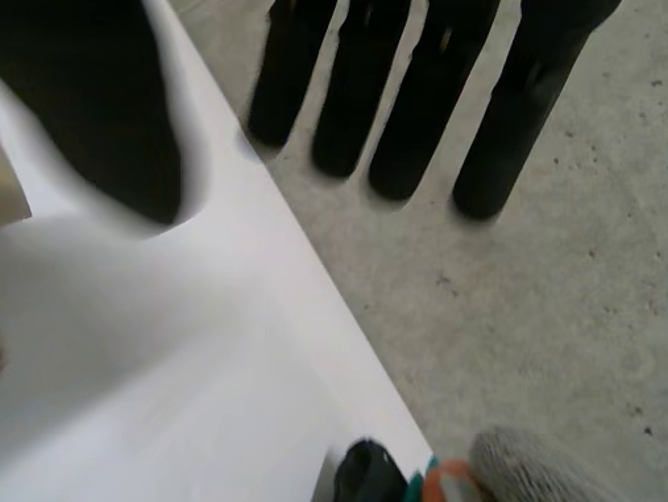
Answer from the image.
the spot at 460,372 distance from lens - 58 cm
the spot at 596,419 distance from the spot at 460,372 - 14 cm
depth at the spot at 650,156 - 50 cm
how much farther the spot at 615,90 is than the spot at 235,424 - 21 cm
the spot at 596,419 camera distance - 56 cm
